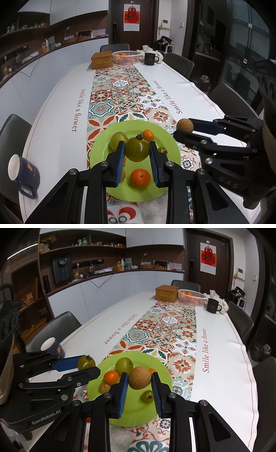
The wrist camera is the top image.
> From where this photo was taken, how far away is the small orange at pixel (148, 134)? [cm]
26.2 centimeters
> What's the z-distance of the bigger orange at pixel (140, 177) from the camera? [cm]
17.9 centimeters
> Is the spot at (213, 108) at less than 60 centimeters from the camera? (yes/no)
Yes
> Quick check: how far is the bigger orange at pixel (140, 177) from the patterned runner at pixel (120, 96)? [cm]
33.2 centimeters
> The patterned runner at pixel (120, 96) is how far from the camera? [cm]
43.3 centimeters
